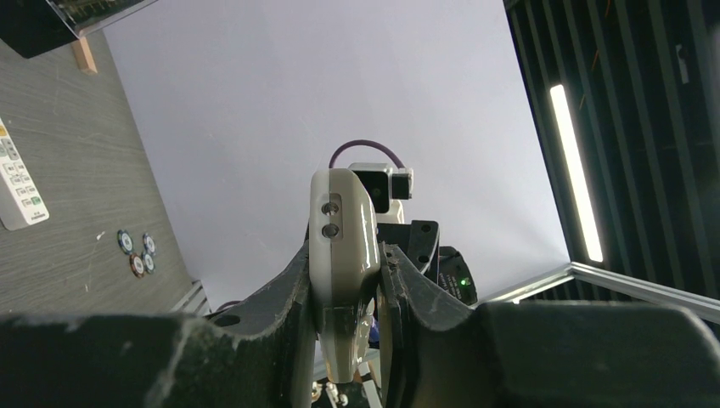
Prompt: Report the depth value at the surface at (28, 95).
Response: 42.9 cm.

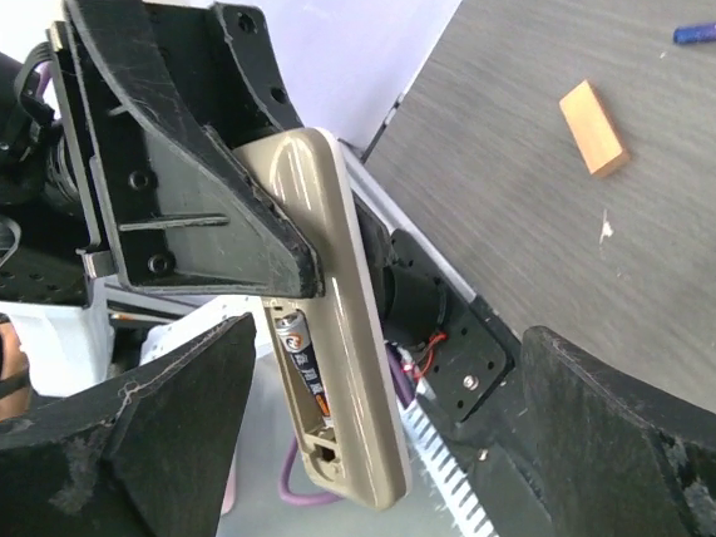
Prompt: Report the depth value at the surface at (413, 168).
Response: 55.8 cm.

